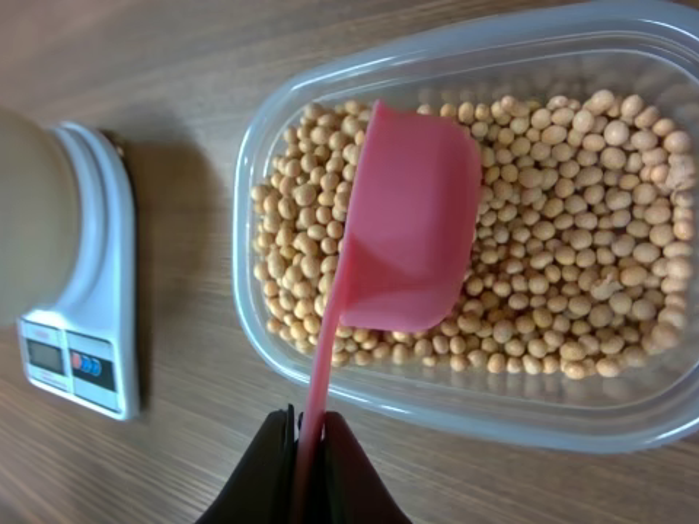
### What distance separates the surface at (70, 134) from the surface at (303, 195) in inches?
Around 9.4 inches.

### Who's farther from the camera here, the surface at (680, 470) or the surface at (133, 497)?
The surface at (133, 497).

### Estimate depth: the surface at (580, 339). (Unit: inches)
Around 6.2 inches.

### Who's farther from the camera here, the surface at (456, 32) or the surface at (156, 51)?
The surface at (156, 51).

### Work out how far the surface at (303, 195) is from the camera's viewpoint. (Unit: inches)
Around 6.9 inches.

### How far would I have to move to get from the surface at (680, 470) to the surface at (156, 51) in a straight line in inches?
Around 14.4 inches.

